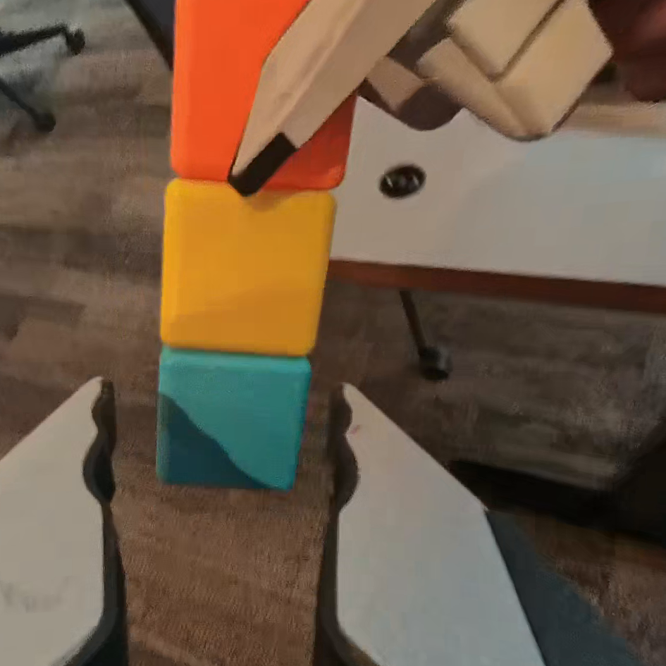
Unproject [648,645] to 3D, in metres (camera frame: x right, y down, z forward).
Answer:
(0.484, 0.501, 0.924)

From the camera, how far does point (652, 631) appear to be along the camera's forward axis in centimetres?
93.5

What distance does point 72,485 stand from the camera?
0.284 ft

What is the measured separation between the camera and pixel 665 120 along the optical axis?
0.477 meters

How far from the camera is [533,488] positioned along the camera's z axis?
1066 mm

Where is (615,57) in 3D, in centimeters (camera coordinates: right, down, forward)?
(7.2, -7.0, 18.8)

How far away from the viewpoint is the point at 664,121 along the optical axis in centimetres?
47.6

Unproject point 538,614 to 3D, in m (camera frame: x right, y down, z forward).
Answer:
(0.026, 0.038, 0.075)

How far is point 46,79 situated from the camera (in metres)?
2.155

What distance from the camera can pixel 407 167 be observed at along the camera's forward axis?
19.65 inches

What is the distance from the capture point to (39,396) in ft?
4.567

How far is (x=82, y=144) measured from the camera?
6.273 ft
